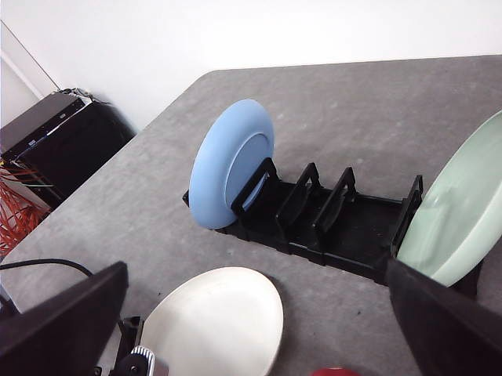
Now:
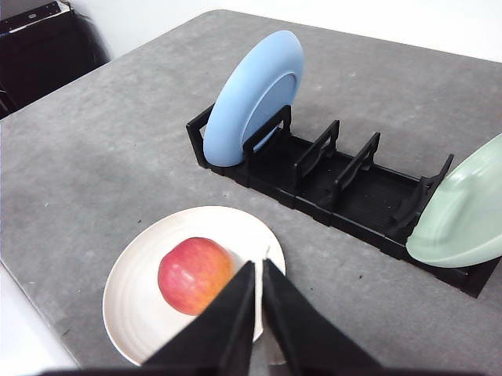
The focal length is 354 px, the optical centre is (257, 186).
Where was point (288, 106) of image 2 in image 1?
[268, 158]
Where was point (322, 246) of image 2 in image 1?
[320, 287]
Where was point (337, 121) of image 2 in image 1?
[311, 164]
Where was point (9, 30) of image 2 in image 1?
[47, 133]
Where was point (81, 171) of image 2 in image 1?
[109, 255]
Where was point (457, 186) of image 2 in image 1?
[438, 201]
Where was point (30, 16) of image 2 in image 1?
[61, 117]
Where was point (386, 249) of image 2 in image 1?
[379, 279]
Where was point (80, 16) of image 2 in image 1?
[102, 103]
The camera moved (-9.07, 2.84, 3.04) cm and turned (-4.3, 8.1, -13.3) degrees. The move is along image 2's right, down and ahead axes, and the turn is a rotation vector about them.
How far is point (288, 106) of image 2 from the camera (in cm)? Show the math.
Same point in image 1: (268, 158)
Lens distortion: small
Without the rotation = (268, 158) rotated by (4.3, -8.1, 13.3) degrees = (227, 129)
Parallax in x = 227 - 288 = -61 px
Pixels from centre = 227 - 257 = -30 px
Depth = (focal length · move right - pixels from centre · move ahead) / parallax = (354 · (-9.07) - (-30) · 3.04) / (-61) = (-3210.78 - (-91.2)) / (-61) = -3119.58 / (-61) = 51.1 cm
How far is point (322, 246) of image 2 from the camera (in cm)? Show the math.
Same point in image 1: (320, 287)
Lens distortion: small
Without the rotation = (320, 287) rotated by (4.3, -8.1, 13.3) degrees = (248, 264)
Parallax in x = 248 - 322 = -74 px
Pixels from centre = 248 - 257 = -9 px
Depth = (focal length · move right - pixels from centre · move ahead) / parallax = (354 · (-9.07) - (-9) · 3.04) / (-74) = (-3210.78 - (-27.36)) / (-74) = -3183.42 / (-74) = 43.0 cm
